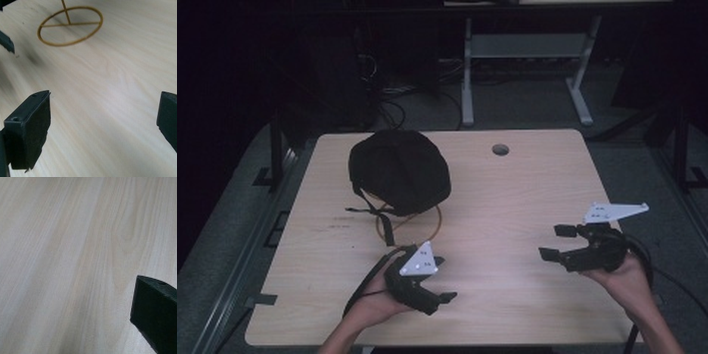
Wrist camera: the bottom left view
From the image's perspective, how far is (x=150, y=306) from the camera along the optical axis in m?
0.096

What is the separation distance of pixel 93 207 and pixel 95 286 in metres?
0.087

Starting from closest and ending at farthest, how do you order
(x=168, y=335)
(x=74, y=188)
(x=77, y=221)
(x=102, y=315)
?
(x=168, y=335) → (x=102, y=315) → (x=77, y=221) → (x=74, y=188)

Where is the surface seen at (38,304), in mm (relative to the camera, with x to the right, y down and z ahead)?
(-37, 29, 160)

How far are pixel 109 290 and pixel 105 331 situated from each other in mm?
33

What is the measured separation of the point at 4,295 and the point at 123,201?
15.0 centimetres

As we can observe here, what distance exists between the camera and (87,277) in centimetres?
18.0

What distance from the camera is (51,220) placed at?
0.209m

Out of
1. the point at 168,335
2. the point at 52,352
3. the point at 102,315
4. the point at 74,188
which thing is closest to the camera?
the point at 168,335

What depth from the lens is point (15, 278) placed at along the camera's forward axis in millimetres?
169

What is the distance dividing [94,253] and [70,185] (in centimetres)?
9.1

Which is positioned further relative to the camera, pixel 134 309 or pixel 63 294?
pixel 63 294

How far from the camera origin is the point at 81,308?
164 mm

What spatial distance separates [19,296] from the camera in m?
0.161

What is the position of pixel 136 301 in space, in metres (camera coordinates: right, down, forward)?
(0.021, 0.016, 0.104)

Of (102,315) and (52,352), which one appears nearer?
(52,352)

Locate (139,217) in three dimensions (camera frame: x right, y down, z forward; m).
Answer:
(0.047, -0.045, 0.226)

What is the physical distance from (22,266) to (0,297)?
0.107ft

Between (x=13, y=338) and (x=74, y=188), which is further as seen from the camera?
(x=74, y=188)

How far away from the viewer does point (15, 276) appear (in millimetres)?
170

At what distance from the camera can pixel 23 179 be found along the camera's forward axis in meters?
0.237

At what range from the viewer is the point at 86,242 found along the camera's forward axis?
7.85 inches
